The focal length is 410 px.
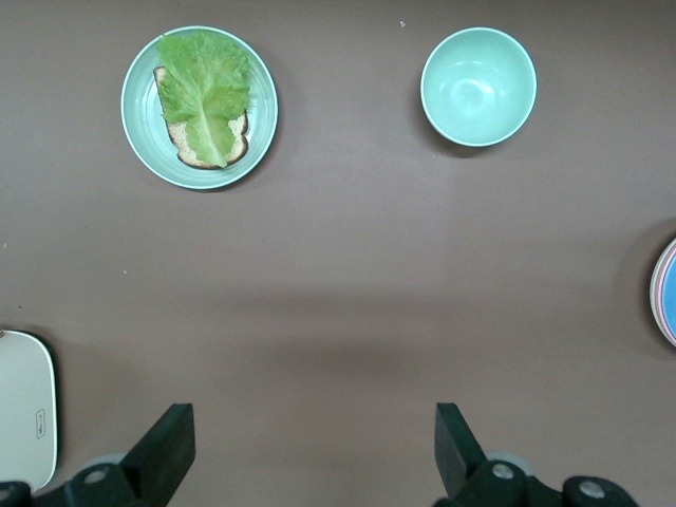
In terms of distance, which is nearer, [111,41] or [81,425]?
[111,41]

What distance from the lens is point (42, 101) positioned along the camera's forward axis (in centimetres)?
53.8

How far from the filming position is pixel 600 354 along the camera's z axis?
0.557m

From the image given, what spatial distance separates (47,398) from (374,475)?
0.470 metres

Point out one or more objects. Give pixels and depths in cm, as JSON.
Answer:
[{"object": "cream board", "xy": [23, 407], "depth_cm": 54.3}]

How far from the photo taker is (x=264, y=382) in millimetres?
572

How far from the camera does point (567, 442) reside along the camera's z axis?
57.1 cm

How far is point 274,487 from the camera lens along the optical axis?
1.933 feet

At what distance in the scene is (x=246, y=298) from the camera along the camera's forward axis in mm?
559

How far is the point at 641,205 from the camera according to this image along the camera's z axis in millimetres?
534

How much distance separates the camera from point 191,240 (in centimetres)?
55.3

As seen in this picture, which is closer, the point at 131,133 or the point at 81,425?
the point at 131,133

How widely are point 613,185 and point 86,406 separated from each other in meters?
0.788

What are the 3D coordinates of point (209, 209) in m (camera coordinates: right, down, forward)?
(-0.176, -0.065, 0.548)

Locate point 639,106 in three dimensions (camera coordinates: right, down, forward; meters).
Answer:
(0.383, -0.195, 0.521)

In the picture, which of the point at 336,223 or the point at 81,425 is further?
the point at 81,425

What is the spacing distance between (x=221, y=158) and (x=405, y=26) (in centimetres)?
28.7

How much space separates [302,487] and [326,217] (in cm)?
39.0
